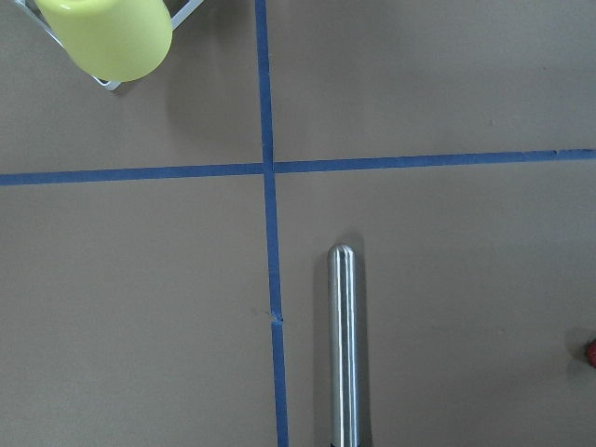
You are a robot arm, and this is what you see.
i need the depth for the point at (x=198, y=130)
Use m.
0.39 meters
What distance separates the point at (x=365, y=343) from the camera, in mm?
392 millimeters
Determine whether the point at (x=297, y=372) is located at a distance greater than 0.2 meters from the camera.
Yes
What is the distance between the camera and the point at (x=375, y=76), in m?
0.39 meters
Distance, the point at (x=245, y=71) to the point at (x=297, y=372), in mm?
275 millimeters
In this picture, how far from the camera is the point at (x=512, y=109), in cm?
40 centimeters
